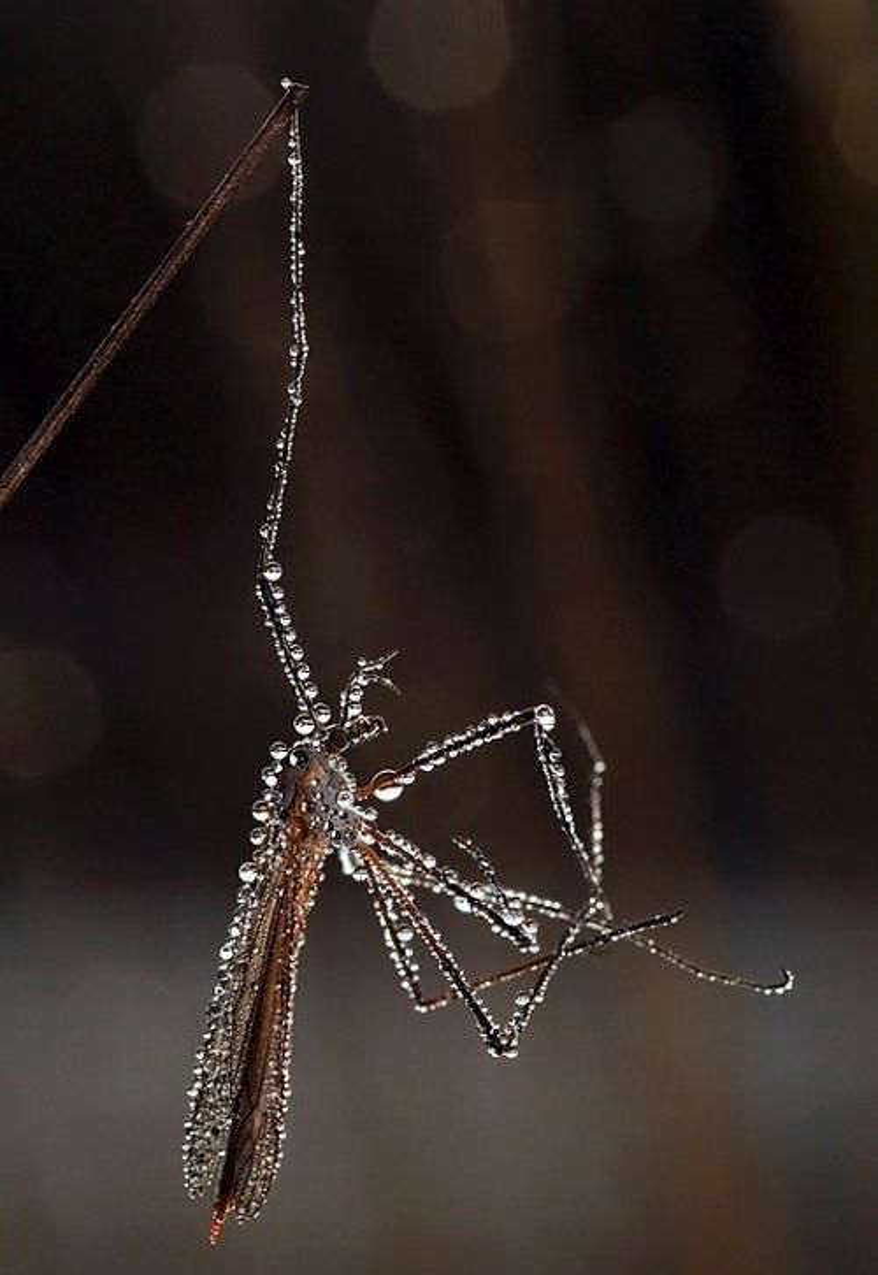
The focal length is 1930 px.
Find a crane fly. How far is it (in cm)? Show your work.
Pixel: (367, 856)
Endpoints: (253, 1216), (297, 100)
Span in the image = sqrt((297 - 253)**2 + (1216 - 100)**2) = 1117 px
Actual span ~ 4.4 cm
Depth = focal length * actual span / span in the image = 1930 * 4.4 / 1117 = 7.6 cm
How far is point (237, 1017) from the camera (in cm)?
7.6
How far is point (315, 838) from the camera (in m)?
0.079
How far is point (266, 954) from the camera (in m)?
0.078
